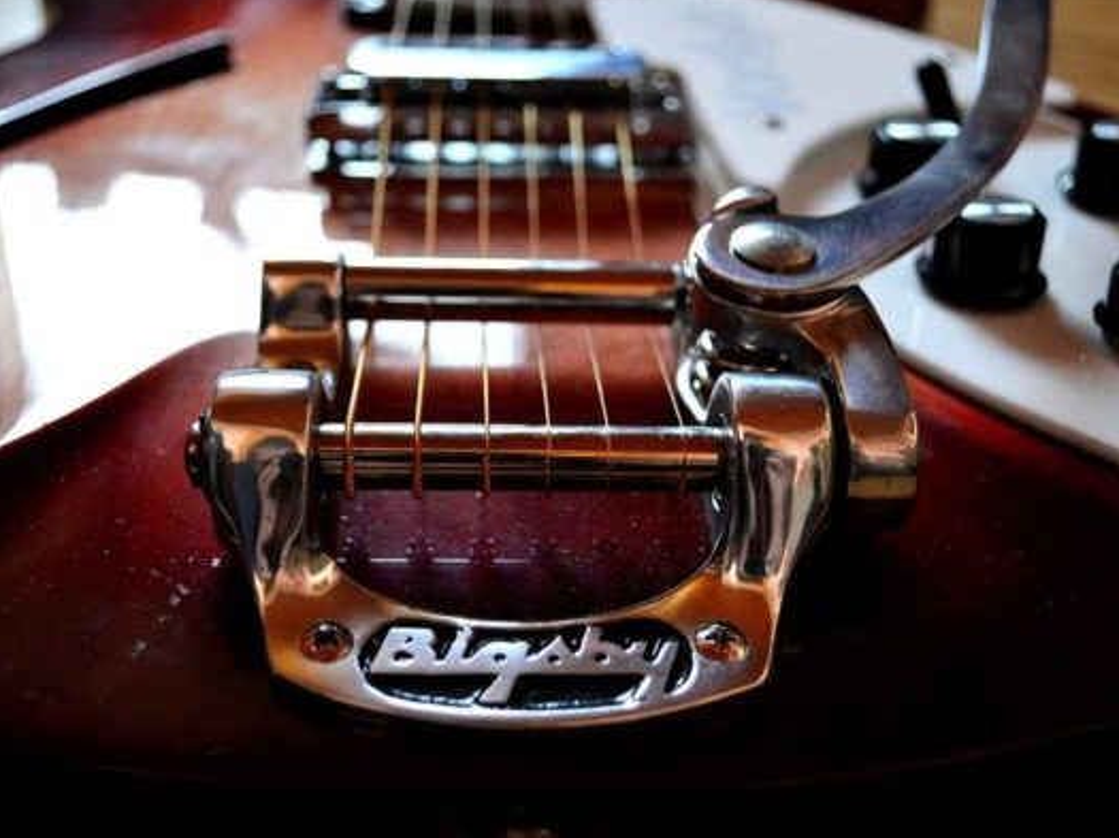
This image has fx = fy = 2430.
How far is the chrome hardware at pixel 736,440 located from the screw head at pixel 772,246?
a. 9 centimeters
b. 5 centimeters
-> b
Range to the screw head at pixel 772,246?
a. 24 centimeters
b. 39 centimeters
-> b
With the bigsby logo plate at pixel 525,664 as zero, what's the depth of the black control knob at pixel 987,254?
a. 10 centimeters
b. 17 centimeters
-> a
